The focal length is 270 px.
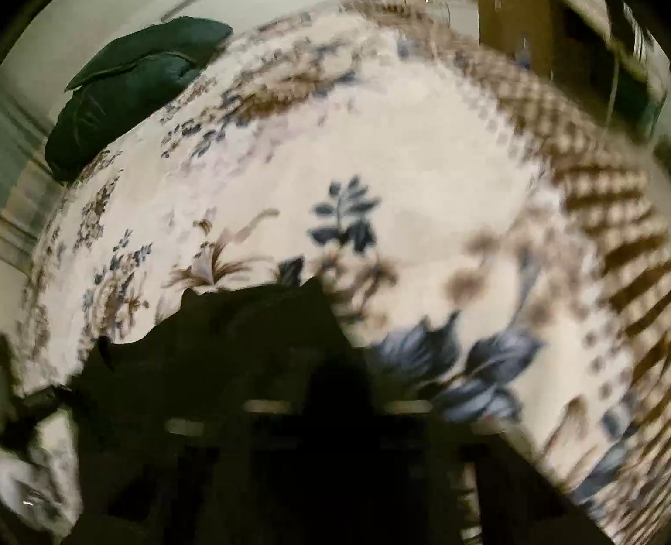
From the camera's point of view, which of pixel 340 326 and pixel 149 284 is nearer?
pixel 340 326

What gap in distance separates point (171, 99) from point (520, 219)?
3.085 feet

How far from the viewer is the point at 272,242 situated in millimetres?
233

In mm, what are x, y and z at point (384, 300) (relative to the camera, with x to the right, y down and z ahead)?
(33, 19, 183)

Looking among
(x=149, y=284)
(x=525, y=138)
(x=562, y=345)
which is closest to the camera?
(x=562, y=345)

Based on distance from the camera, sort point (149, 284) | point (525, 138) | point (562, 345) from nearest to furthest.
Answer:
point (562, 345)
point (525, 138)
point (149, 284)

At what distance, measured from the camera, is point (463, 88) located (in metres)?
0.249

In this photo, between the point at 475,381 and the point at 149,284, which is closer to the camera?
the point at 475,381

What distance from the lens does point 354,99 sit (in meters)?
0.291

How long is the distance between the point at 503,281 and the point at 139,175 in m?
0.615

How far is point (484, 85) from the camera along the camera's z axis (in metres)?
0.244

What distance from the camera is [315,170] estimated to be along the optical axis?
25.2 centimetres

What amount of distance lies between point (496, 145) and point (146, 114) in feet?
3.201

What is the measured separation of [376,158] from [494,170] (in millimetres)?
109

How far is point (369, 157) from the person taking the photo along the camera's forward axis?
0.239m

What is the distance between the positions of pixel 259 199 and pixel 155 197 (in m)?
0.237

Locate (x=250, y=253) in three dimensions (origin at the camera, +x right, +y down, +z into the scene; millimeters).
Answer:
(-77, -18, 236)

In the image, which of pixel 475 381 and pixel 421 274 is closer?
pixel 475 381

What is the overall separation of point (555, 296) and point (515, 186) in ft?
0.318

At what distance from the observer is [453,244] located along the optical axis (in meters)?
0.180

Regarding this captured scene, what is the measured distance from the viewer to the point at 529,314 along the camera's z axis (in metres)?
0.143

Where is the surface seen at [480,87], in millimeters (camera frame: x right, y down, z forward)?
(182, -237, 244)

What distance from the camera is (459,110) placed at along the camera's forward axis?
0.233m
